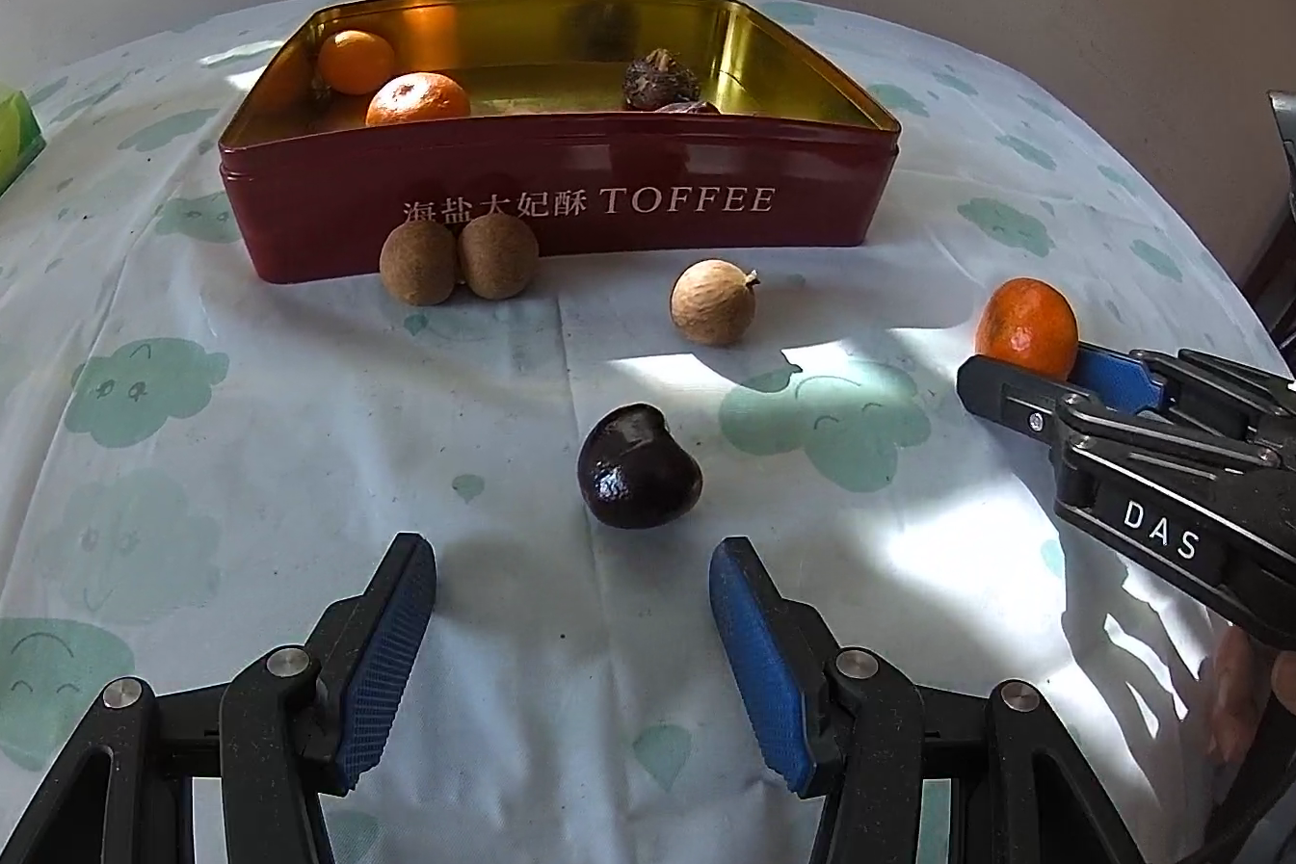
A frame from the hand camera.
Operator: If the aim is to nudge the dark plum so it ends up further from the mandarin at x=1027, y=328, should the gripper contact the dark plum on its left or right side from the camera's perspective?
Robot: right
Operator: A tray lid slides in from the camera's right side. Which is hidden first: the mandarin at x=1027, y=328 or the dark plum?
Robot: the mandarin
